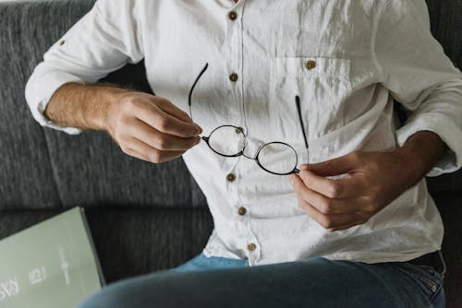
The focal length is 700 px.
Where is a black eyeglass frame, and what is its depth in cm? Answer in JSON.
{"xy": [245, 136], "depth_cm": 91.0}
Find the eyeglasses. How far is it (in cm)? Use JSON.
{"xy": [264, 152], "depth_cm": 90.4}
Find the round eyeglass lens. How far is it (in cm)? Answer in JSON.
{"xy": [227, 140], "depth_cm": 91.6}
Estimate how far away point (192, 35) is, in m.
0.900
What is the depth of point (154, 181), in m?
1.122
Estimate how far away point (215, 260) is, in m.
1.021
